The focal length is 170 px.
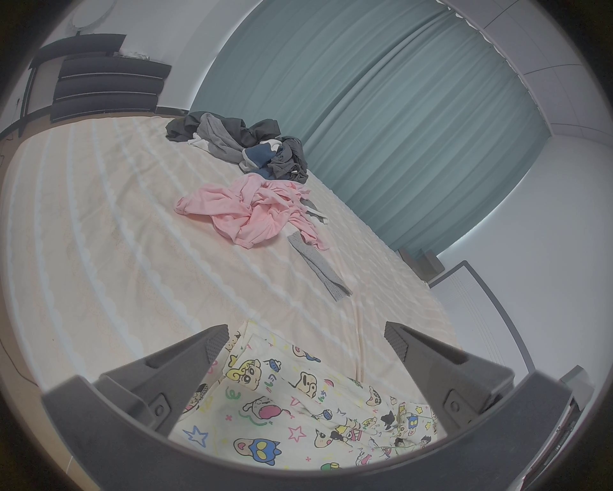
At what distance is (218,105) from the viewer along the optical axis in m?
1.351

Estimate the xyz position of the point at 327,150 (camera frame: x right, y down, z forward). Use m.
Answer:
(0.187, -0.841, 1.330)

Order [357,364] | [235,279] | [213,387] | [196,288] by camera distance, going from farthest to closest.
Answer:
1. [357,364]
2. [235,279]
3. [196,288]
4. [213,387]

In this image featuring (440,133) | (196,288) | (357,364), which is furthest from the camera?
(440,133)

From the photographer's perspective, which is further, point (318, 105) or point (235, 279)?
point (318, 105)

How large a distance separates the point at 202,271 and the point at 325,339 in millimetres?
263

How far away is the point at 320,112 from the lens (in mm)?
1186

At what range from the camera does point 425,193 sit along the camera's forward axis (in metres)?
1.249

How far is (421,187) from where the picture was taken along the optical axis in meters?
1.235

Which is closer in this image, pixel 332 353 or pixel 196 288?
pixel 196 288

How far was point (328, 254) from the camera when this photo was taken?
0.538 metres

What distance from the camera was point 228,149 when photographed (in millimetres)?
476

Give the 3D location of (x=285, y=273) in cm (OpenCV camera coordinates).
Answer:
(-4.6, 6.2, 36.1)

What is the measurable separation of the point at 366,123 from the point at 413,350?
1583 mm

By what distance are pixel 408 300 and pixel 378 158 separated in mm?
1146

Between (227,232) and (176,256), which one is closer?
(176,256)

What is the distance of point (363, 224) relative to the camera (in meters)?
1.185

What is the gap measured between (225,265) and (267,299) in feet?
0.323

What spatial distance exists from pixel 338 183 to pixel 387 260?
83.8cm

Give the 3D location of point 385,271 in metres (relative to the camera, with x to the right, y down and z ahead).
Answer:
(0.413, 0.136, 0.814)

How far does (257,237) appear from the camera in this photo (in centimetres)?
33.6

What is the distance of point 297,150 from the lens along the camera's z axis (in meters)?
0.543

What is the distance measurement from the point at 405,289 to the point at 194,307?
97.0 cm
